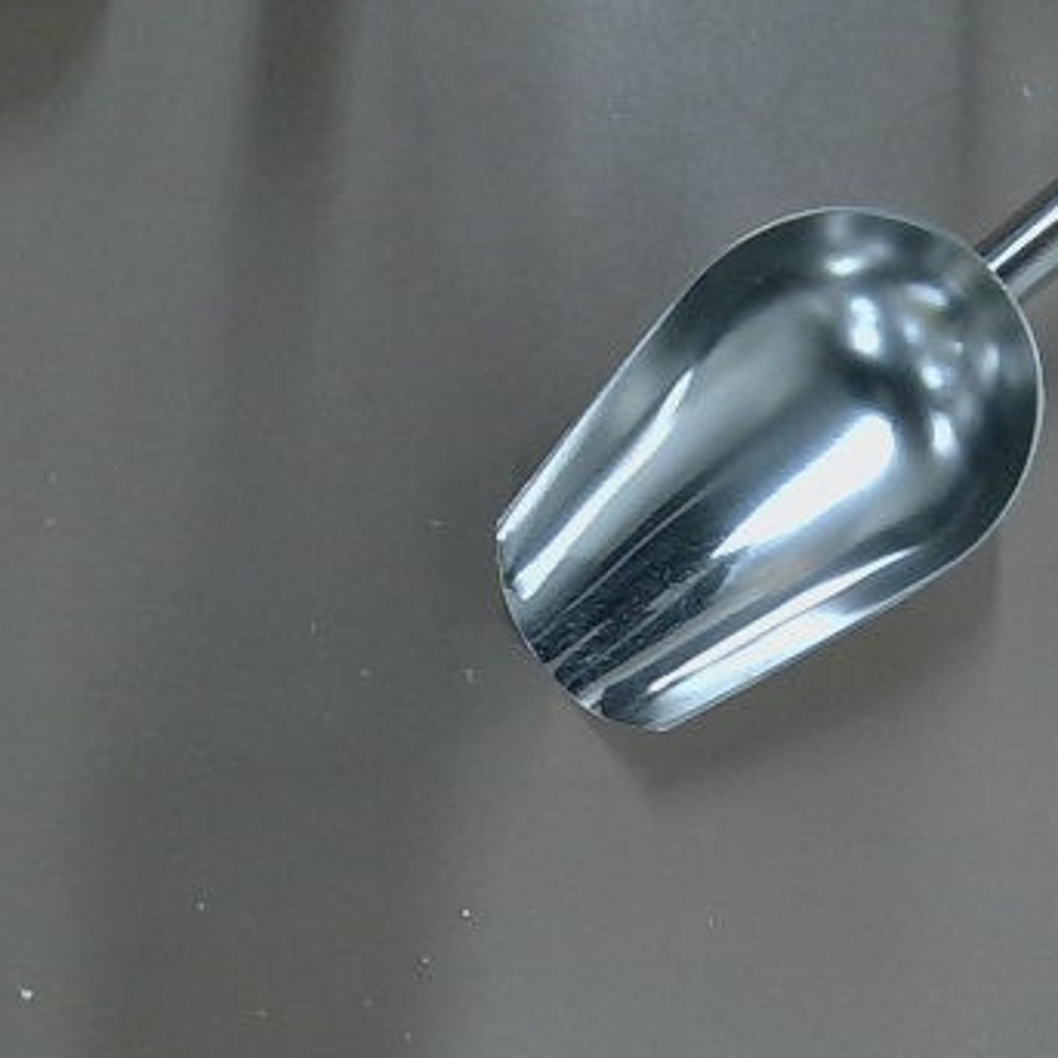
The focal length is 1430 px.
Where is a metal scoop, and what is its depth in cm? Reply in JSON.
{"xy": [812, 433], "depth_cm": 35.8}
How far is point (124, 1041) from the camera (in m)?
0.373
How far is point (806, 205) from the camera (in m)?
0.392
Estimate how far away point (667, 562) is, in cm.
36.2
